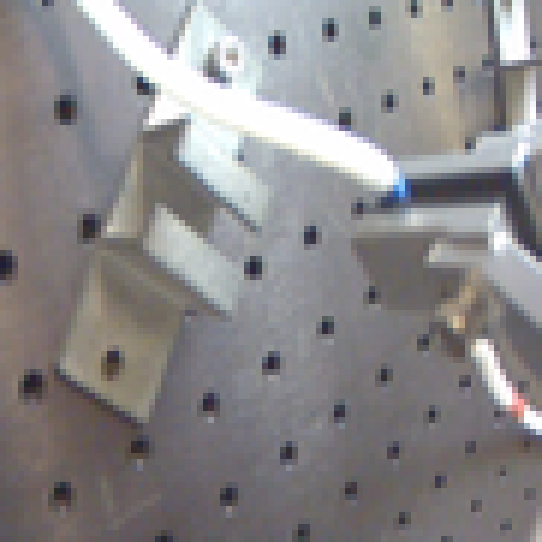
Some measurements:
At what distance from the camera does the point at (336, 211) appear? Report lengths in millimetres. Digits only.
215
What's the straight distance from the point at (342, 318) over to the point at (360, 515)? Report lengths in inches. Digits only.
2.3
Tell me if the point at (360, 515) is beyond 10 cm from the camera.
Yes
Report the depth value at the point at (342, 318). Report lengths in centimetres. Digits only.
21.9
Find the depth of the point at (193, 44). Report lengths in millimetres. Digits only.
175
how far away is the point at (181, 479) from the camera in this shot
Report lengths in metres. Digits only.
0.180
